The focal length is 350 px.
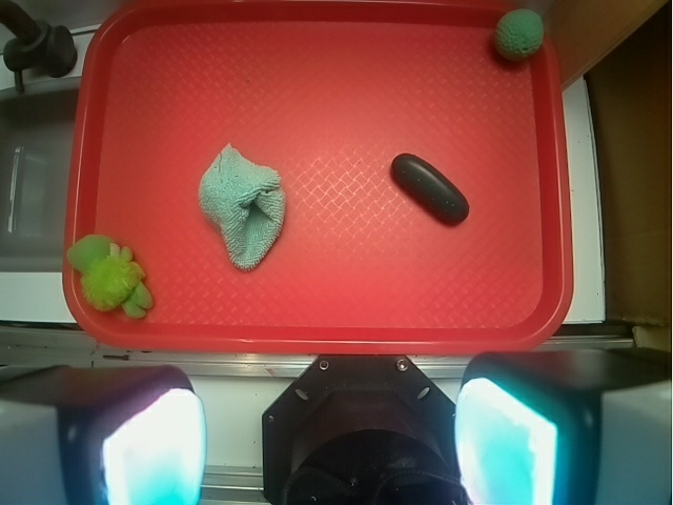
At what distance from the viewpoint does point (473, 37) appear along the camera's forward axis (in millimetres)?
302

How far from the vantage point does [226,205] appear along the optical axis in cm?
26.3

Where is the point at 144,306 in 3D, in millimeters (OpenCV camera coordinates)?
(-145, 41, 283)

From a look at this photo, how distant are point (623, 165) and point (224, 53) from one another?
360mm

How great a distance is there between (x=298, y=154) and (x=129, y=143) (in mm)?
151

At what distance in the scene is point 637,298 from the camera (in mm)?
262

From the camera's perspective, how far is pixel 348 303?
28.9 cm

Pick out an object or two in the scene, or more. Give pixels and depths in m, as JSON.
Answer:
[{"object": "green knitted ball", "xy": [517, 32], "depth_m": 0.268}, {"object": "crumpled light-blue cloth", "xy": [244, 205], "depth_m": 0.266}, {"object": "plastic pickle", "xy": [430, 188], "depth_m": 0.274}, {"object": "red tray", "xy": [317, 305], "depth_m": 0.290}, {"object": "fuzzy yellow-green plush toy", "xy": [108, 276], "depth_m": 0.271}]

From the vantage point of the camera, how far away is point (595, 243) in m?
0.29

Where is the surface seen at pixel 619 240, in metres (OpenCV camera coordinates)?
(0.257, -0.015, 0.277)

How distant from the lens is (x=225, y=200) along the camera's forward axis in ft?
0.86

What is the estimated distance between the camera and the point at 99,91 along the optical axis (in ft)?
0.97

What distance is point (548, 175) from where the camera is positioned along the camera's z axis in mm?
285

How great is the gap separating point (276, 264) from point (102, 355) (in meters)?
0.18

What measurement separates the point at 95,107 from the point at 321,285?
25.6cm
